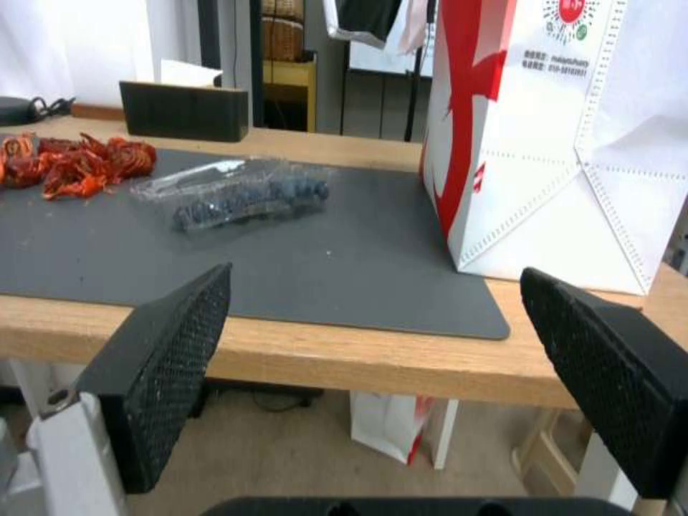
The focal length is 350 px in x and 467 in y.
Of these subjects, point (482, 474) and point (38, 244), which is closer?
point (38, 244)

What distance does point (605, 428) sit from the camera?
0.086 metres

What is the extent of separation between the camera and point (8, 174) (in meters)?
0.429

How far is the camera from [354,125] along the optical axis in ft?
9.349

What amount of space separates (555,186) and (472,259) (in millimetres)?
92

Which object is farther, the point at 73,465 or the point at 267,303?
the point at 267,303

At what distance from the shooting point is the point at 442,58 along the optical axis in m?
0.408

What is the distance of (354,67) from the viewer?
2.459m

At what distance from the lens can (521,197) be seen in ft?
1.099

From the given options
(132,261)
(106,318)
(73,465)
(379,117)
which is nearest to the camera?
(73,465)

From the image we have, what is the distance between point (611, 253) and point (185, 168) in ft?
1.895

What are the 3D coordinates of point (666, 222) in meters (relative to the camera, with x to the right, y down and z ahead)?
(0.311, -0.029, 0.335)

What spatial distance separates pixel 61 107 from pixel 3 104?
0.101 m

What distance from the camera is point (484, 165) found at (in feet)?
1.071

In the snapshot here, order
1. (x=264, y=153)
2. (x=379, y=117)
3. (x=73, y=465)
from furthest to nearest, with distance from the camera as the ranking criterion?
(x=379, y=117), (x=264, y=153), (x=73, y=465)

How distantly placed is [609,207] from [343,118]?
8.679ft

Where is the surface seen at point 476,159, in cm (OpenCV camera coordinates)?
(12.3, -7.3, 32.8)

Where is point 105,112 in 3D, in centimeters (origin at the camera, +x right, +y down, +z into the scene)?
(-56.1, -26.3, 80.3)

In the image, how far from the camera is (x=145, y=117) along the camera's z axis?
693 mm

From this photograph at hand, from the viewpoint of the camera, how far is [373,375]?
258 mm

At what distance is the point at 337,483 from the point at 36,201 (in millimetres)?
942

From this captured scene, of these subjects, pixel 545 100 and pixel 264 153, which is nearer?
pixel 545 100

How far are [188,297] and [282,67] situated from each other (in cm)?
239.8
